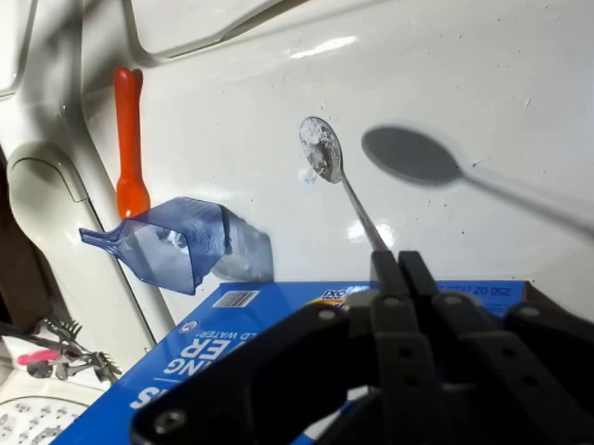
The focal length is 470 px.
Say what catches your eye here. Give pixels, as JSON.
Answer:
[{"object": "spoon bowl", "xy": [321, 150]}]

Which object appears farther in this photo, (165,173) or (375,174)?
(165,173)

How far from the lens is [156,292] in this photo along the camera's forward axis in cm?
55.1

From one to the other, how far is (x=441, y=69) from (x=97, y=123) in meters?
0.33

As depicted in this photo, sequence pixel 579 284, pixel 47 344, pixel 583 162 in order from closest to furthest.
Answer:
1. pixel 583 162
2. pixel 579 284
3. pixel 47 344

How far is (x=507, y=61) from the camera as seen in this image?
0.908 feet

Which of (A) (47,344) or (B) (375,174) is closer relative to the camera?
(B) (375,174)

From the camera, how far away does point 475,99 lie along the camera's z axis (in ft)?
0.97

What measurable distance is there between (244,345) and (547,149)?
0.26 metres

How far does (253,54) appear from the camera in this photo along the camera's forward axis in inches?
14.03

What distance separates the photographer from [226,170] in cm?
41.9

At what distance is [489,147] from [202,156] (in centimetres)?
24.4

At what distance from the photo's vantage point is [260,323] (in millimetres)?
381

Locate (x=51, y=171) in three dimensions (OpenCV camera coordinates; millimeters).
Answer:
(-261, -54, 511)

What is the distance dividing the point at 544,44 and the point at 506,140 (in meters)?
0.06

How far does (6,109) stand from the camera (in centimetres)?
52.4

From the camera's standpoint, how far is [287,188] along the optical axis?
39.7 cm

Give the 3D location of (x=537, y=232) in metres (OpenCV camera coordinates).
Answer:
(0.164, 0.007, 0.314)
